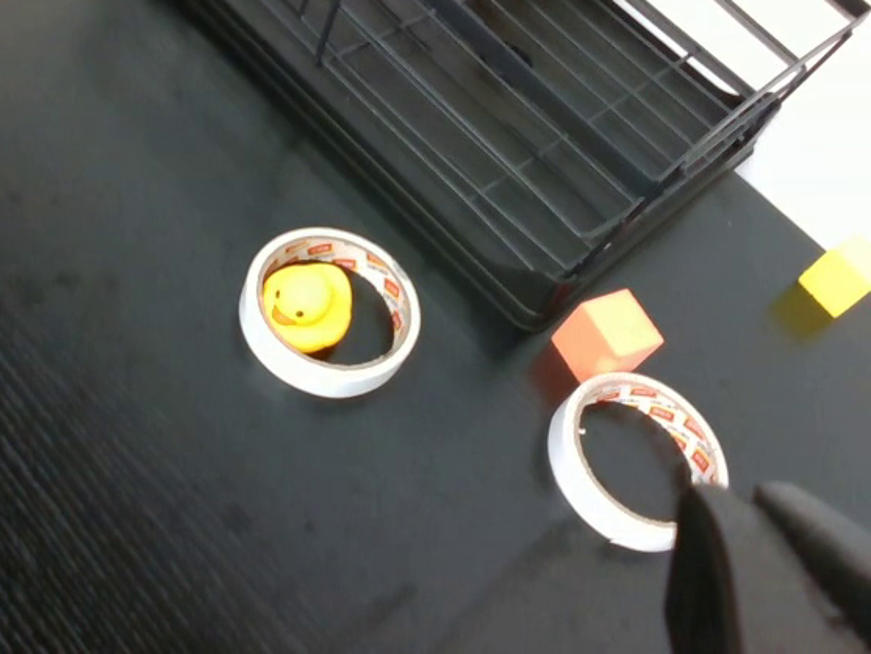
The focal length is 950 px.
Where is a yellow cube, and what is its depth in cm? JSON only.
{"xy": [837, 279], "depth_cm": 62.5}
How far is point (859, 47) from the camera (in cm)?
63.0
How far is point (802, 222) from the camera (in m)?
0.699
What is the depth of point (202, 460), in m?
0.433
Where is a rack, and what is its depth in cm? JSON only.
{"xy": [535, 129], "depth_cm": 61.4}
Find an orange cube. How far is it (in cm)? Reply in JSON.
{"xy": [609, 334], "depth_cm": 51.1}
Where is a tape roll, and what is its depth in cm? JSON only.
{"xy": [355, 254], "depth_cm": 51.1}
